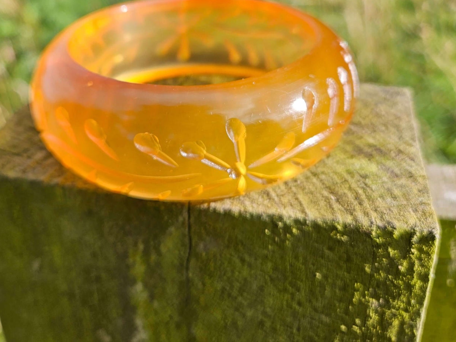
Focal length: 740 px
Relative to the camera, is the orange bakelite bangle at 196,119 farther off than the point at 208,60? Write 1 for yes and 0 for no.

0

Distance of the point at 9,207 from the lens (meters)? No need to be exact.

Approximately 0.21 meters.

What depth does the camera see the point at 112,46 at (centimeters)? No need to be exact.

Looks like 24 centimeters.

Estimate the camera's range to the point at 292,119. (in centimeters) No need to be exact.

It's roughly 19 centimeters from the lens.

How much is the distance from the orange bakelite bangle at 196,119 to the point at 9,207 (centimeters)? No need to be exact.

It's about 6 centimeters.

